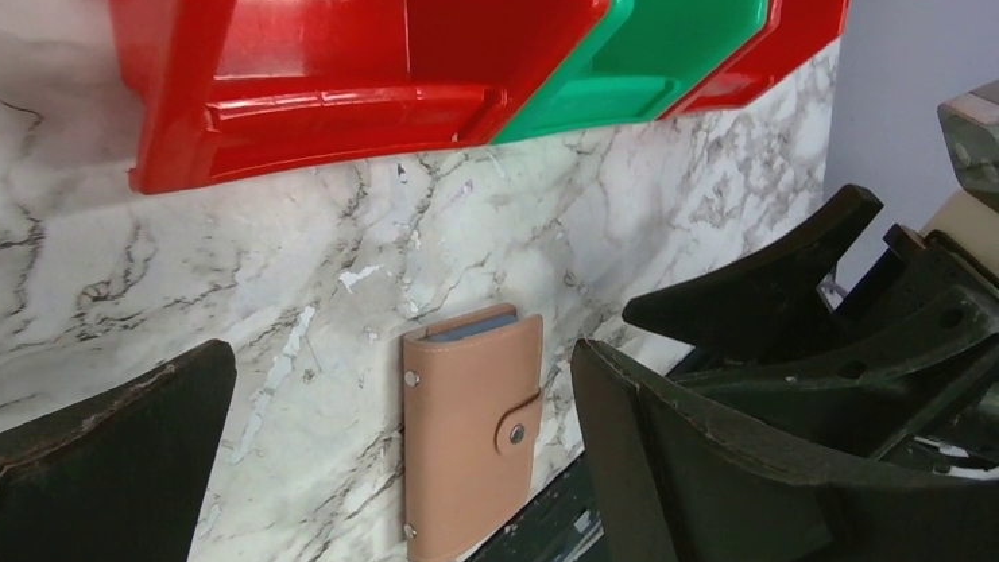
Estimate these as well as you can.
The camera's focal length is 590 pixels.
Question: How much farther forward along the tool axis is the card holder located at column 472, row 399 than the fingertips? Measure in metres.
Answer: approximately 0.040 metres

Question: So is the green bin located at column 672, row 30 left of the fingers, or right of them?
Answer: right

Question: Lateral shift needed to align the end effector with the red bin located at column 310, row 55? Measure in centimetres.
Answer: left by 3.2 centimetres

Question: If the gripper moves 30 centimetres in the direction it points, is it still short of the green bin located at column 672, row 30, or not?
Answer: nope

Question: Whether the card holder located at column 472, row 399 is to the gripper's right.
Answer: yep

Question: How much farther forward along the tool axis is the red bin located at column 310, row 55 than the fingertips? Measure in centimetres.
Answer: approximately 9.6 centimetres

